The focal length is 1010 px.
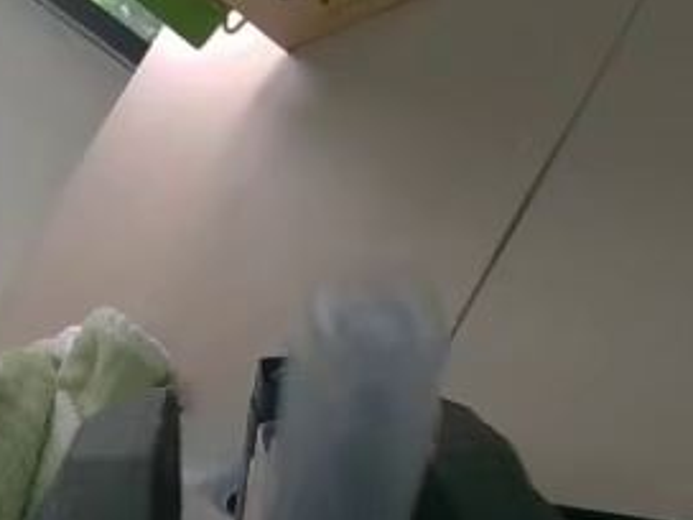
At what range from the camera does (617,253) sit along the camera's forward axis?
0.831 ft

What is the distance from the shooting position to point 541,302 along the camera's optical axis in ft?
0.859

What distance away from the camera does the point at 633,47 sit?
291mm

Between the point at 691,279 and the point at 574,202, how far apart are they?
47 millimetres

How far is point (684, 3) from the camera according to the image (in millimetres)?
287

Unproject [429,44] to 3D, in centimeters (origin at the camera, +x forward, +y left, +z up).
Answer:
(37.2, -2.8, 7.6)

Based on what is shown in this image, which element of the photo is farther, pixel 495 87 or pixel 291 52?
pixel 291 52

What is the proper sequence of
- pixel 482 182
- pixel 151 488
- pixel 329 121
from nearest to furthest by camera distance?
pixel 151 488 < pixel 482 182 < pixel 329 121

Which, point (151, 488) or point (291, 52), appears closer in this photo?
point (151, 488)

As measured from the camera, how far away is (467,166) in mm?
314

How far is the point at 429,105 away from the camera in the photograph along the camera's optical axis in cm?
34.9

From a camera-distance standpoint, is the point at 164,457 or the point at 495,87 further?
the point at 495,87

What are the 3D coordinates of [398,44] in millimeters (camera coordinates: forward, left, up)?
(389, -18, 80)

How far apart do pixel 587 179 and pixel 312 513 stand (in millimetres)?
216

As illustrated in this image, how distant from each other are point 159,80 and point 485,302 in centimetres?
36.6

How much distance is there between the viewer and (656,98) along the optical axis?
10.81 inches

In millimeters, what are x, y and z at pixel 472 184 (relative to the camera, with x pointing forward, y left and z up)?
(308, -36, 22)

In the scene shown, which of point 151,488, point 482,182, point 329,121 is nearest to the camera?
point 151,488

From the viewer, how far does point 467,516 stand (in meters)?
0.073

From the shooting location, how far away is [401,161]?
0.343 metres

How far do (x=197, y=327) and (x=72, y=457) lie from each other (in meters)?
0.307

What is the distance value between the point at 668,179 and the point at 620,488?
0.079m
